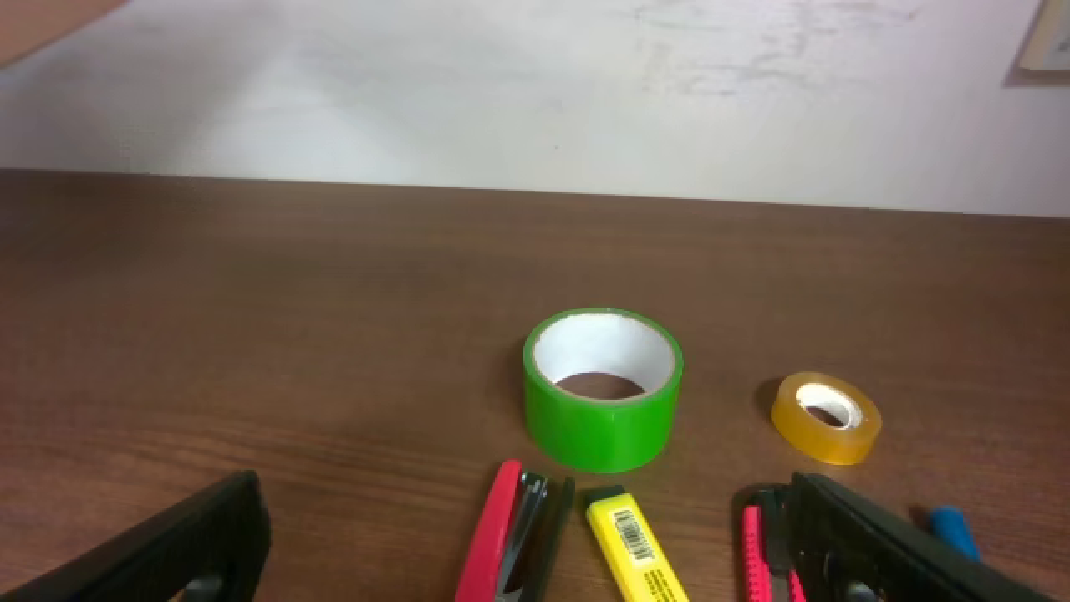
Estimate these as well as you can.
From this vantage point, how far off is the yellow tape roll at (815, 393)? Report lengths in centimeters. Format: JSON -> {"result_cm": 32.4}
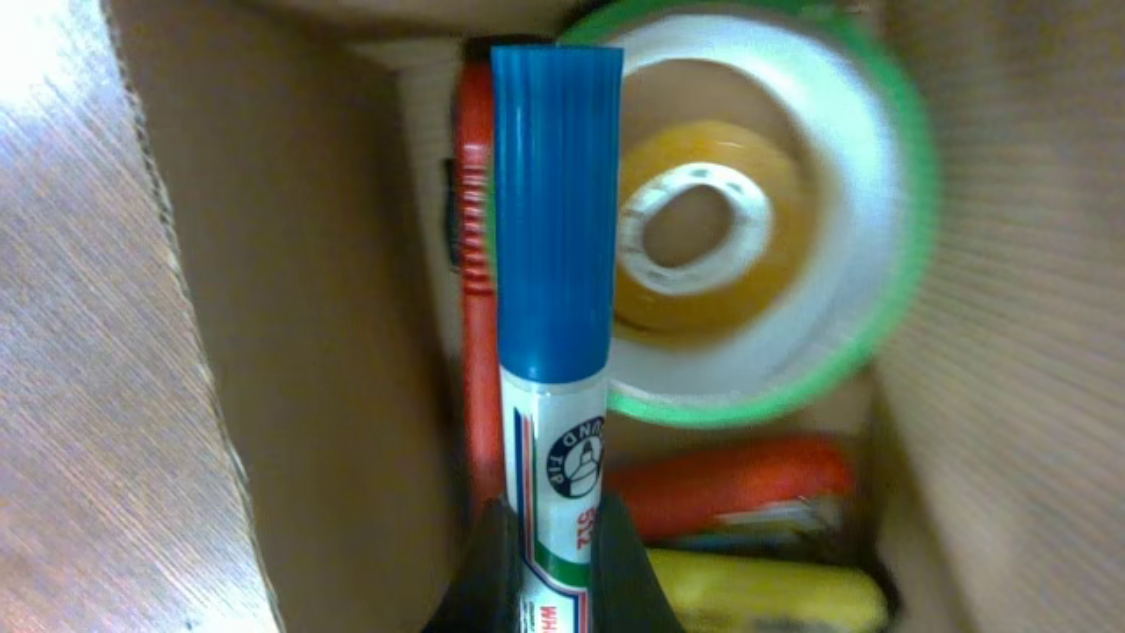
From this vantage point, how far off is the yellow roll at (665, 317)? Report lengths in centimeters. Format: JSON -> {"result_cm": 16.0}
